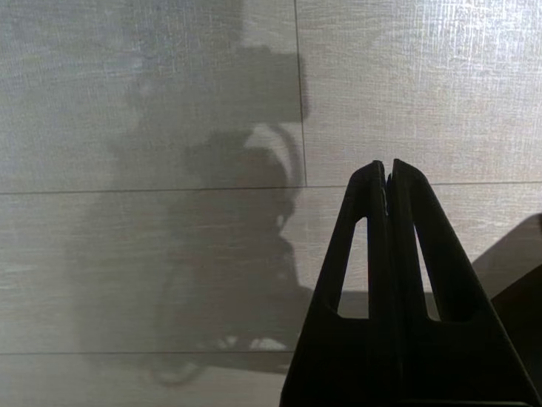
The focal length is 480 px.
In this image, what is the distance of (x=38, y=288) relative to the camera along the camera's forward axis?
56.5 centimetres

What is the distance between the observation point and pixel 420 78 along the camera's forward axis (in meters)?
0.409

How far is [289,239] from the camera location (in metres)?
0.489

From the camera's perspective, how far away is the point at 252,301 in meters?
0.525

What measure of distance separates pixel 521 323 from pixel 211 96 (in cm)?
39.2

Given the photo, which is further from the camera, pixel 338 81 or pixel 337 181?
pixel 337 181

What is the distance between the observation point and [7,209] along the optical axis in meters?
0.532

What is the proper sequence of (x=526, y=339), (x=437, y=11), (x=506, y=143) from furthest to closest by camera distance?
(x=526, y=339)
(x=506, y=143)
(x=437, y=11)

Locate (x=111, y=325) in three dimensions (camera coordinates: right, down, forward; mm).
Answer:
(-172, 135, 570)

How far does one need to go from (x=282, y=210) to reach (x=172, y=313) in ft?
0.582

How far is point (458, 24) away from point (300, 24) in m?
0.134

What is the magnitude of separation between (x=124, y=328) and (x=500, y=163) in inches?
17.15

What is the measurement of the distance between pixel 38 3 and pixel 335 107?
0.269 m

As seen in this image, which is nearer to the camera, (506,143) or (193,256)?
(506,143)

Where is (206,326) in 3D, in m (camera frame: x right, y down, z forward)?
(-0.067, 0.134, 0.549)

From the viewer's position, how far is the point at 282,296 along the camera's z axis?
1.694 ft

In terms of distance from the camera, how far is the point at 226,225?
494mm

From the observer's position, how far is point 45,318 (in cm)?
58.1

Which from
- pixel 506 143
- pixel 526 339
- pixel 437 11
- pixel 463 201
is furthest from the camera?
pixel 526 339

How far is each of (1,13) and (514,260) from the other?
52.4 cm

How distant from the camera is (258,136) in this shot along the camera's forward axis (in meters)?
0.453

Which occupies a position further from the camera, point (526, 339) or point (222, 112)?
point (526, 339)

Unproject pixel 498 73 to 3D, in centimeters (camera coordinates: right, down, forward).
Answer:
(19.9, -11.4, 39.5)
